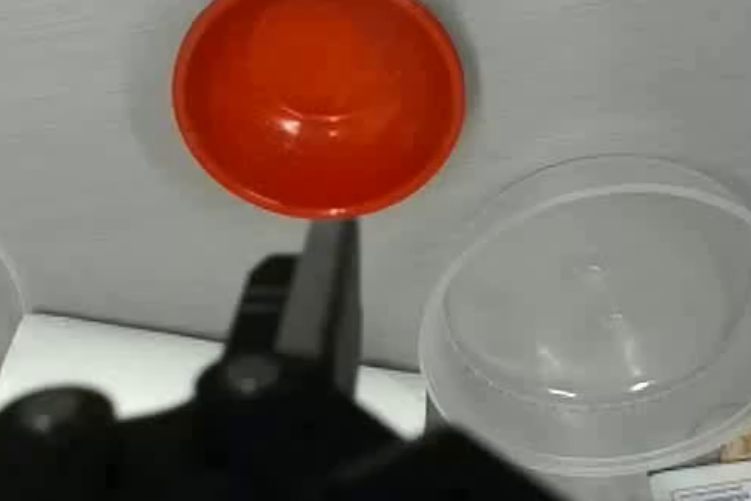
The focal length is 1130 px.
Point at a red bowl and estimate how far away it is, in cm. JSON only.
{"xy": [317, 88], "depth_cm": 68.0}
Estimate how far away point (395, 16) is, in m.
0.65
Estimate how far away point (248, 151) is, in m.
0.67
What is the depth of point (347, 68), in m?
0.67
